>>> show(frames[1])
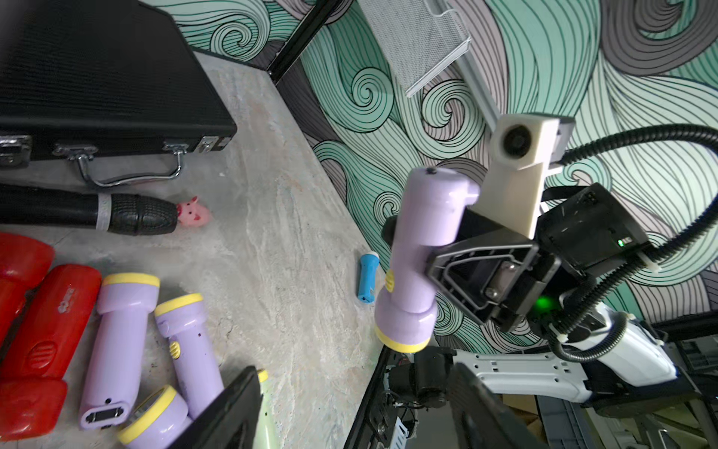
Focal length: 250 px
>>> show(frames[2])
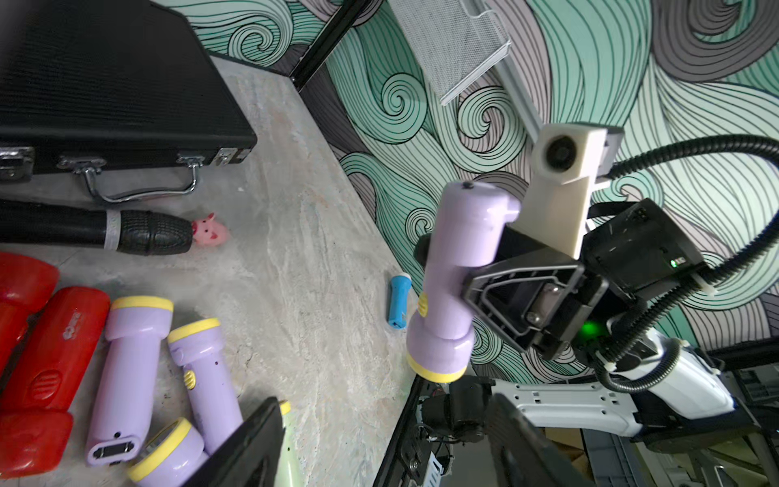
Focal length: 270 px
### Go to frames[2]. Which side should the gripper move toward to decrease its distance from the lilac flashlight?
Left

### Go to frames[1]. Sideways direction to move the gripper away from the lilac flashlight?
Right

